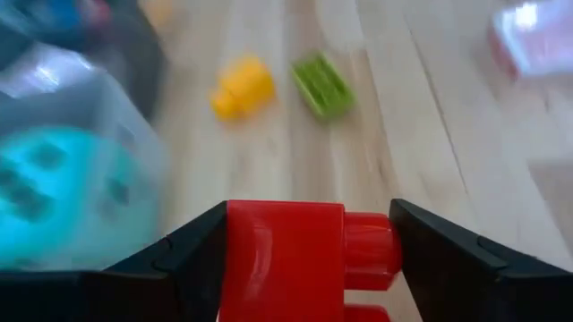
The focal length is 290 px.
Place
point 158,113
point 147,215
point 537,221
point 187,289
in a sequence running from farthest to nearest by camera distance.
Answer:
point 158,113
point 147,215
point 537,221
point 187,289

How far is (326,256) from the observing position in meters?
0.088

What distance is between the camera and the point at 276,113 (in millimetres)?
265

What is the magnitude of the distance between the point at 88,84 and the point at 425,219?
243 mm

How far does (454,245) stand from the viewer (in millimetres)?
70

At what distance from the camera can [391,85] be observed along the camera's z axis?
255mm

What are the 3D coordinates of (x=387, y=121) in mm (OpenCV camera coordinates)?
(81, -35, 238)

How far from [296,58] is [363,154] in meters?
0.130

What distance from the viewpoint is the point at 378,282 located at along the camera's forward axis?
0.090 meters

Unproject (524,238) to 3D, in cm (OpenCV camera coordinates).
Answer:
(14.7, 4.7, 17.8)

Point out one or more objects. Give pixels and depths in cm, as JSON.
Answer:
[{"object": "red brick", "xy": [295, 259], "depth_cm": 8.8}]

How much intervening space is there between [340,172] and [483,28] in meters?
0.196

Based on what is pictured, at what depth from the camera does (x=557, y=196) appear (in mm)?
186

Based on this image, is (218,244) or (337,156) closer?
(218,244)

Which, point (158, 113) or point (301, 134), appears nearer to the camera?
point (301, 134)

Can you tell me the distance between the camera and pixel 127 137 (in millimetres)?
205

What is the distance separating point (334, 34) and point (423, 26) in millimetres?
86

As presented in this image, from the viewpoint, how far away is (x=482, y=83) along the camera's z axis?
0.778ft
